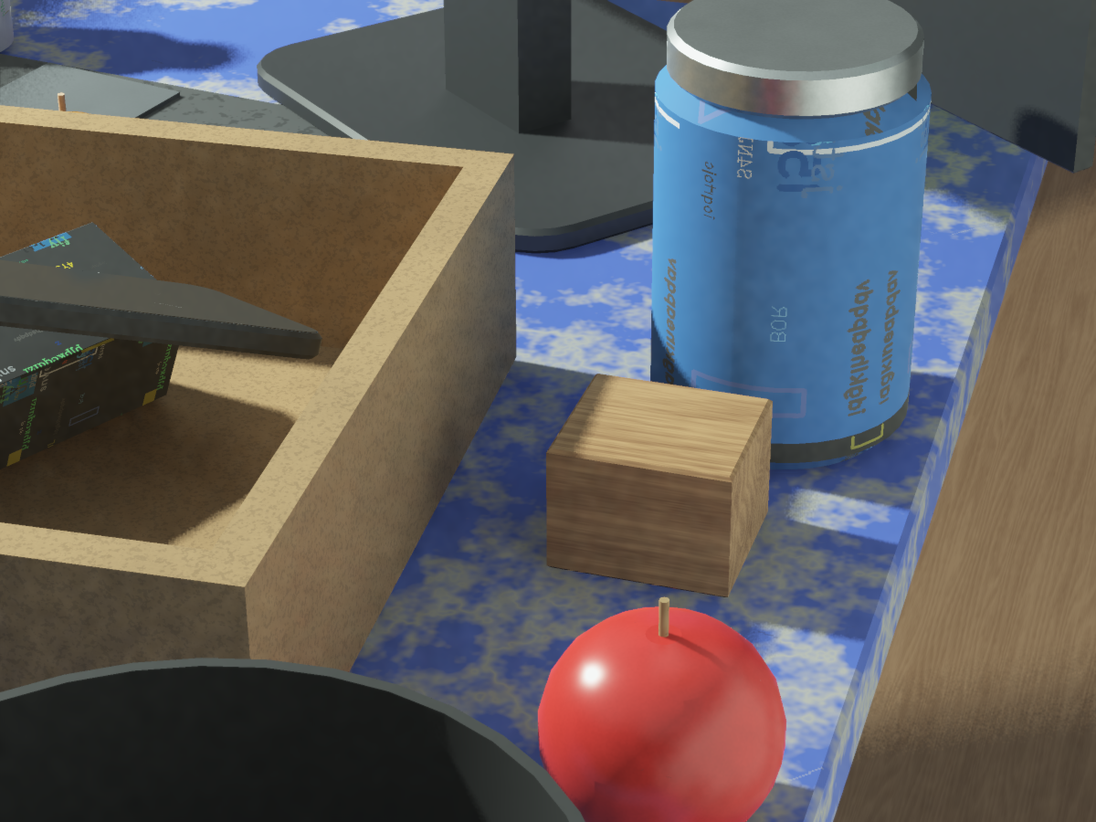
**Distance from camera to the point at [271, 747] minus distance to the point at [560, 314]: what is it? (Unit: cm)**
-33.7 cm.

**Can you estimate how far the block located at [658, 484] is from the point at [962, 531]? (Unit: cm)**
136.1 cm.

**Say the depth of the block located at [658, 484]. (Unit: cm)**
72.8 cm.

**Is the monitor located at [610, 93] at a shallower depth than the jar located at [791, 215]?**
No.

